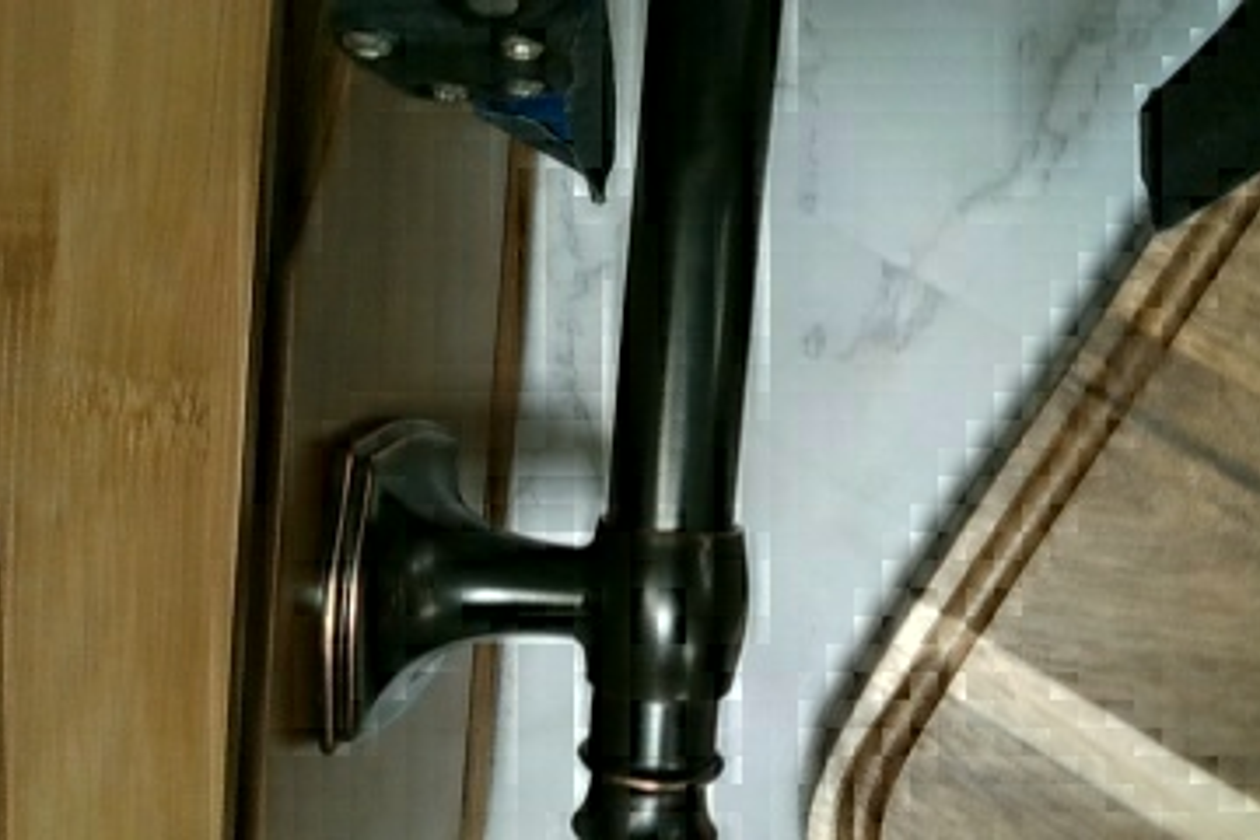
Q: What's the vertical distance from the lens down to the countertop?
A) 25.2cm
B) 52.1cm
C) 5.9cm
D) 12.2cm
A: A) 25.2cm
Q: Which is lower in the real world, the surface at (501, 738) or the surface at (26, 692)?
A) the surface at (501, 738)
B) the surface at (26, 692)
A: A) the surface at (501, 738)
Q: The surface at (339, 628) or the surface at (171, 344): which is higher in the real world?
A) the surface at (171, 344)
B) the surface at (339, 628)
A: A) the surface at (171, 344)
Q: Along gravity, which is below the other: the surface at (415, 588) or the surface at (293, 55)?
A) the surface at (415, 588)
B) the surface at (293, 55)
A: A) the surface at (415, 588)
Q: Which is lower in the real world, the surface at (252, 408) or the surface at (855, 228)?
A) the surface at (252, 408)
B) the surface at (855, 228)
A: B) the surface at (855, 228)
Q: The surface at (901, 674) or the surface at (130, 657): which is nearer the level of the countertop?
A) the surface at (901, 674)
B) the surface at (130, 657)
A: A) the surface at (901, 674)
